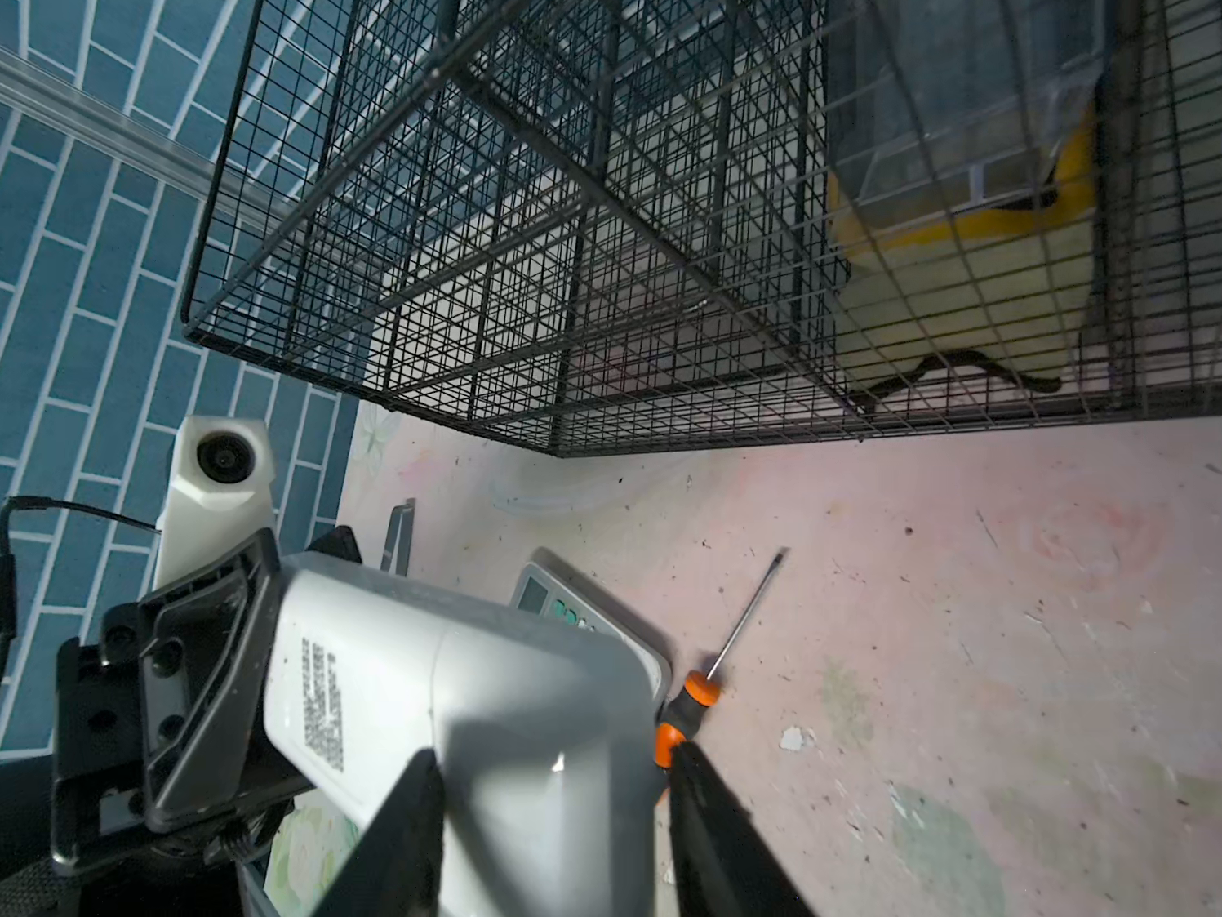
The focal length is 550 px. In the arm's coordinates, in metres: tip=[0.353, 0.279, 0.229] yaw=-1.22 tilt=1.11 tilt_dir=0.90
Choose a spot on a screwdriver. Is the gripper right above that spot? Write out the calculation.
Screwdriver: pixel (690, 704)
Going straight down, the gripper lands at: (543, 772)
Gap right in the image: about -0.095 m, after correcting for the viewing angle (in raw pixels, the point is right of the landing spot)
Gap up in the image: about 0.010 m
Image right, in the arm's axes = (cos(yaw), sin(yaw)) = (cos(-1.22), sin(-1.22)) = (0.344, -0.939)
Image up, in the arm's axes = (-sin(yaw), cos(yaw)) = (0.939, 0.344)
Move = gap right * image right + gap up * image up = -0.095 * (0.344, -0.939) + 0.010 * (0.939, 0.344) = (-0.023, 0.093) m
Goal = tip + move = (0.353, 0.279) + (-0.023, 0.093) = (0.330, 0.372) m
Distance to move = sqrt((-0.023)^2 + 0.093^2) = 0.096 m
Lined up (within 0.02 m)? 0.096 >= 0.02, so no
